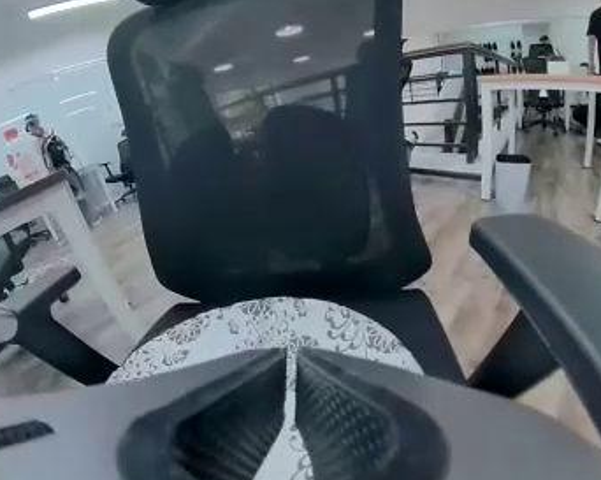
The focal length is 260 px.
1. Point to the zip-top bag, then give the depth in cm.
I can't see the zip-top bag here.
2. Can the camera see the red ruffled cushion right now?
no
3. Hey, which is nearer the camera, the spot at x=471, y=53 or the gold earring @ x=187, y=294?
I can't spot any gold earring.
4. Can you see a cushion?
yes
